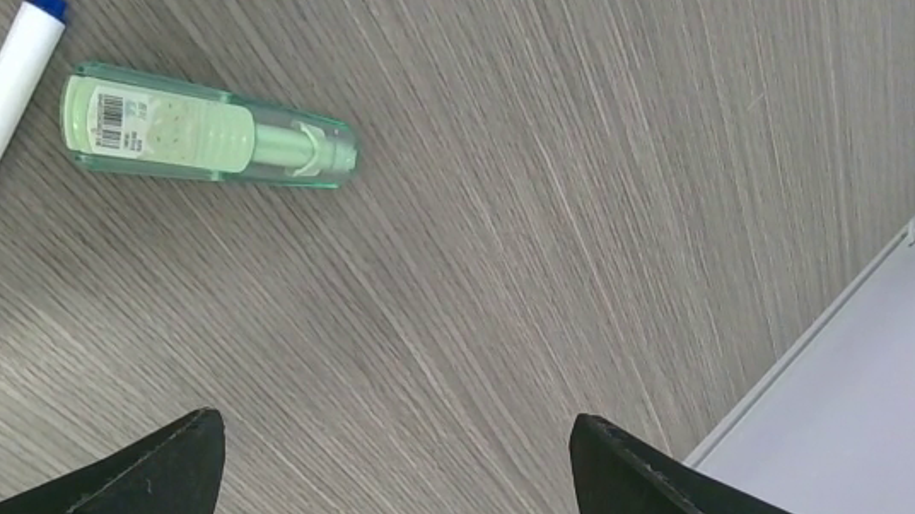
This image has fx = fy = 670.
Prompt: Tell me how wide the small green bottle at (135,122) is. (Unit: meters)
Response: around 0.025m

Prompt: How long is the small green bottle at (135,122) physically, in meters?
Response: around 0.083m

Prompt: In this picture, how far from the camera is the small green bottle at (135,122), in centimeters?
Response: around 17.4cm

